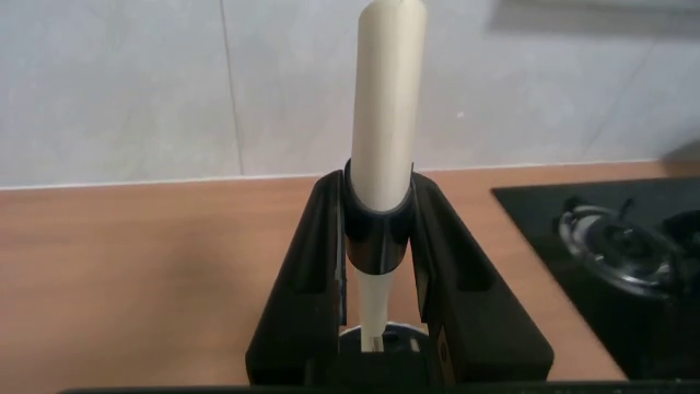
Prompt: Depth reading at pixel (562, 82)?
1. 72.5 centimeters 2. 50.0 centimeters
Response: 1. 72.5 centimeters

Prompt: How far away from the viewer does pixel (95, 219) sit?
1. 84.9 centimeters 2. 56.3 centimeters 3. 193.2 centimeters 4. 128.1 centimeters
Response: 2. 56.3 centimeters

Prompt: What depth would a depth sensor at the camera report for pixel (149, 315)?
1. 87.3 centimeters 2. 45.8 centimeters
Response: 2. 45.8 centimeters

Prompt: need distance pixel (651, 313) to pixel (562, 82)
1. 45.5 centimeters 2. 31.2 centimeters 3. 66.5 centimeters 4. 97.1 centimeters
Response: 1. 45.5 centimeters

Prompt: distance camera pixel (552, 290)
1. 37.0 centimeters 2. 144.4 centimeters 3. 91.7 centimeters 4. 58.3 centimeters
Response: 4. 58.3 centimeters

